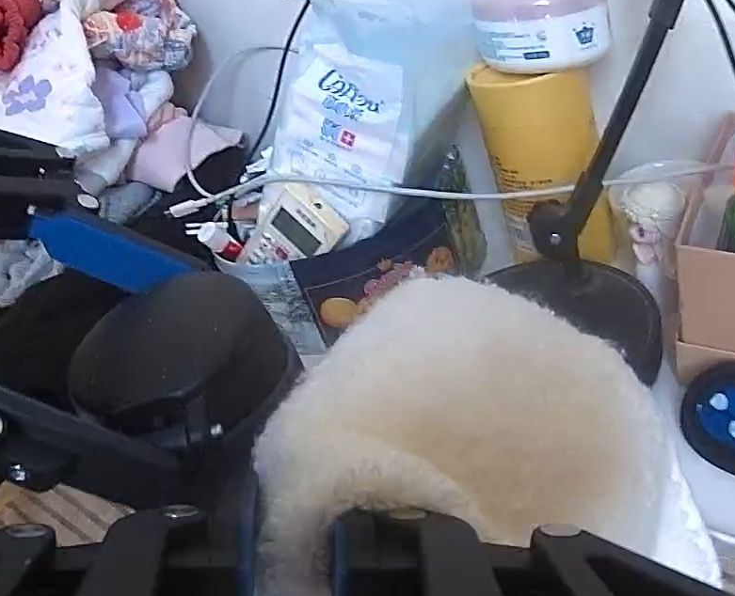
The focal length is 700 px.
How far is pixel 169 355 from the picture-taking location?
0.537 ft

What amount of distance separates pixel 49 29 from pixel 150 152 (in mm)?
163

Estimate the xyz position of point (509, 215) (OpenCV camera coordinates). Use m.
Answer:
(0.104, -0.060, 0.501)

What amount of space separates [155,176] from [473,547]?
62.2 cm

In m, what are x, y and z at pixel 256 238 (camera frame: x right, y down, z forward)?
(-0.081, -0.044, 0.509)

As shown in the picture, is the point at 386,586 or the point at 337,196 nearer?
the point at 386,586

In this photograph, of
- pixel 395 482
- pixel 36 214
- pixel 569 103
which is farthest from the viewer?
pixel 569 103

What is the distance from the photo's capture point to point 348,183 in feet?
1.464

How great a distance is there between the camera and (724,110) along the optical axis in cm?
45.0

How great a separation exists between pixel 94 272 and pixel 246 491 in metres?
0.113

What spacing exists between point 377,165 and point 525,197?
0.107 metres

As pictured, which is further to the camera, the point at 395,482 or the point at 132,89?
the point at 132,89

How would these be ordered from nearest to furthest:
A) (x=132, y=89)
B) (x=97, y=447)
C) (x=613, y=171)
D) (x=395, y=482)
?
(x=395, y=482), (x=97, y=447), (x=613, y=171), (x=132, y=89)

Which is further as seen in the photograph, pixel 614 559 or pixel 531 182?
pixel 531 182

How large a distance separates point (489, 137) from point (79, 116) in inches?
13.69

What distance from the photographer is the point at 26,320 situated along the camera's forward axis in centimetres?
51.5

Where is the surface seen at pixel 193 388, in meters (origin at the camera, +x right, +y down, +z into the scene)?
(-0.039, 0.020, 0.154)

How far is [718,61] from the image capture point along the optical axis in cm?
43.0

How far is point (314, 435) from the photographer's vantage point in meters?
0.118

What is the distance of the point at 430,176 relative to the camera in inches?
19.40

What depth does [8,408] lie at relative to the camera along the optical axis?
0.133 meters

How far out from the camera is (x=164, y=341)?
169mm

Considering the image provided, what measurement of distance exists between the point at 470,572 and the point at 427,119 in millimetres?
377
